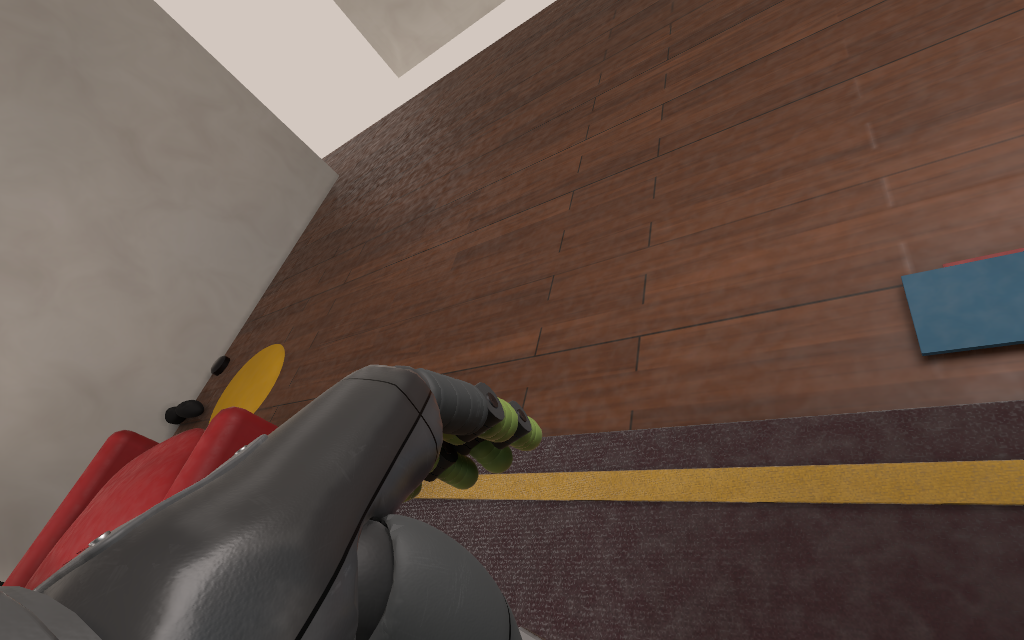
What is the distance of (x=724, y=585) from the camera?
1.062 metres

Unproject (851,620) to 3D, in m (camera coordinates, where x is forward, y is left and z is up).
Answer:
(0.913, -0.602, -0.533)

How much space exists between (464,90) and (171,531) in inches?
188.50

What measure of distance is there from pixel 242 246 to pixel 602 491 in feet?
13.363

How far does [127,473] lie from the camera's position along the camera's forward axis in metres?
1.891

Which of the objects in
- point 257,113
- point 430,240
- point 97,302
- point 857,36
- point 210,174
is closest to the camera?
point 857,36

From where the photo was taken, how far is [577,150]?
2.576 meters

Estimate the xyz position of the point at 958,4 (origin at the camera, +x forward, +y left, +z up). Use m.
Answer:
(1.636, -1.420, 1.003)

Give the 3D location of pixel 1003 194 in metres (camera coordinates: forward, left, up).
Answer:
(1.207, -1.153, 0.294)

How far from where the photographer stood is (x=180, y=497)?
0.082 metres

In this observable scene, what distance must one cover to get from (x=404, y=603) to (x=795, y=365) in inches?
54.29

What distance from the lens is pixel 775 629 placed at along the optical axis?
97.0cm

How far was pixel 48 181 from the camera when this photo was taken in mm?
3411

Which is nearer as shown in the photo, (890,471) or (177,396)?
(890,471)

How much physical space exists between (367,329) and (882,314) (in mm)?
2304

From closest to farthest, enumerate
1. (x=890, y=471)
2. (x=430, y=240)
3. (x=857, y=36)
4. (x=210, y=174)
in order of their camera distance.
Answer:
(x=890, y=471) < (x=857, y=36) < (x=430, y=240) < (x=210, y=174)

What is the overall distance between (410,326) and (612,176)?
1184mm

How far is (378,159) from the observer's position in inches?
187.72

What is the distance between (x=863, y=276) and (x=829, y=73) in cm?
94.1

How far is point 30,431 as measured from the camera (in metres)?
3.103

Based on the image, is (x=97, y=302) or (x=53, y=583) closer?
(x=53, y=583)

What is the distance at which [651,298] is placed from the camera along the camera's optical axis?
1683 millimetres
